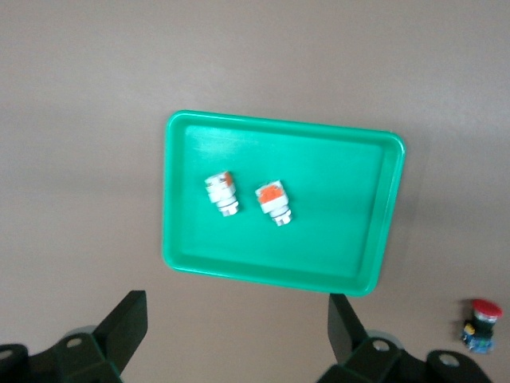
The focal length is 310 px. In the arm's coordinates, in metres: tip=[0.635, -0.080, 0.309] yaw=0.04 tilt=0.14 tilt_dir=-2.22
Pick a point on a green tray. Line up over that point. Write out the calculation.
Green tray: at (339, 173)
Going straight down, the gripper lands at: (267, 199)
Gap right in the picture ≈ 0.104 m
Gap up in the picture ≈ 0.033 m
Picture right, in the arm's axes = (cos(yaw), sin(yaw)) = (cos(0.04), sin(0.04)) = (0.999, 0.040)
Picture up, in the arm's axes = (-sin(yaw), cos(yaw)) = (-0.040, 0.999)
Move = gap right × picture right + gap up × picture up = 0.104 × (0.999, 0.040) + 0.033 × (-0.040, 0.999) = (0.103, 0.037) m
Target = tip + move = (0.635, -0.080) + (0.103, 0.037) = (0.738, -0.043) m
Length of the move = √(0.103² + 0.037²) = 0.109 m
Lined up already (within 0.02 m)? 0.109 ≥ 0.02, so no
